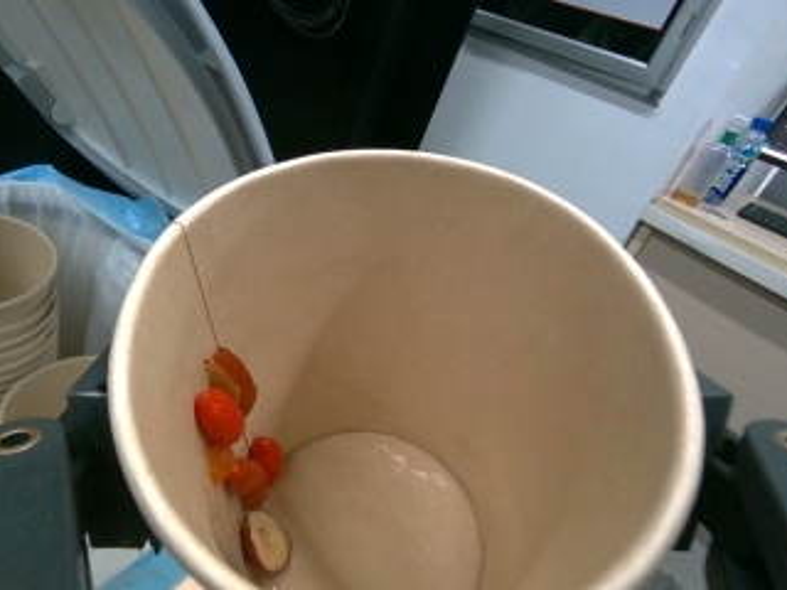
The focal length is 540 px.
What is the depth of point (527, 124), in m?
1.441
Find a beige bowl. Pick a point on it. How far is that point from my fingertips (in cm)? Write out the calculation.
Where the fingertips would meet: at (362, 335), depth: about 11.2 cm
Beige bowl: at (438, 315), depth: about 12.6 cm
Forward = object depth - fingertip depth = 12.6 - 11.2 = 1.4 cm
Right of the fingertips: about 1.9 cm
Down from the fingertips: about -0.4 cm
Distance = sqrt(forward^2 + right^2 + down^2) = sqrt(1.4^2 + 1.9^2 + (-0.4)^2) = 2.4 cm
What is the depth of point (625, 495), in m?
0.070
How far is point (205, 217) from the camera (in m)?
0.088
